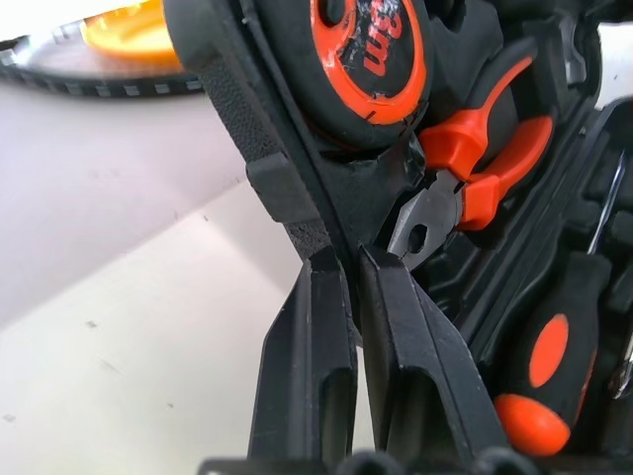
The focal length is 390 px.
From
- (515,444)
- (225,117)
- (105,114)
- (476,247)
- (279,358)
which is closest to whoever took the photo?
(279,358)

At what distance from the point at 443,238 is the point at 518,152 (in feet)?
0.204

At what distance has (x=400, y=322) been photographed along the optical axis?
0.068 metres

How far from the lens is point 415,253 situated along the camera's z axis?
0.402 feet

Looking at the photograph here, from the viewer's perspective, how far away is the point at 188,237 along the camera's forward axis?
0.708ft

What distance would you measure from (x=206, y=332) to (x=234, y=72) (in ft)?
0.411

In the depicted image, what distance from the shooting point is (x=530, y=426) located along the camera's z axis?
4.57 inches

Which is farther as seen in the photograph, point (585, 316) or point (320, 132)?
point (585, 316)

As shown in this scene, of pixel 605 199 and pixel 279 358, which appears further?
pixel 605 199

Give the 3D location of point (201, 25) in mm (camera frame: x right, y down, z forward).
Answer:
(-22, -41, 75)

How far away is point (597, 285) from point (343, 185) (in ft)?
0.345

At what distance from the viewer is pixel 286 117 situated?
8.2 cm

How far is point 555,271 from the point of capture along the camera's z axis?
0.145m

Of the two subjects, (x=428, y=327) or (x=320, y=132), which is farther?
(x=320, y=132)

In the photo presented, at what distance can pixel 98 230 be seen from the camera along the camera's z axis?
0.738ft

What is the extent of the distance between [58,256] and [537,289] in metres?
0.230

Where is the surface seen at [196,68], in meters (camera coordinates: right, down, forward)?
(-0.026, -0.036, 0.084)

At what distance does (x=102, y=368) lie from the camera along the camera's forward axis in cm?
16.4

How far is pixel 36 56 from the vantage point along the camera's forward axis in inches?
14.53

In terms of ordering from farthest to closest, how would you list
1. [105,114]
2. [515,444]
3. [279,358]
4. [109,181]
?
1. [105,114]
2. [109,181]
3. [515,444]
4. [279,358]

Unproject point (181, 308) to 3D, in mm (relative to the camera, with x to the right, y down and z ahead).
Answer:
(-63, 33, 184)

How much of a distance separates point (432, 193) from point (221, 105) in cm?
7.1

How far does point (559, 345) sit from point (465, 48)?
0.342 feet
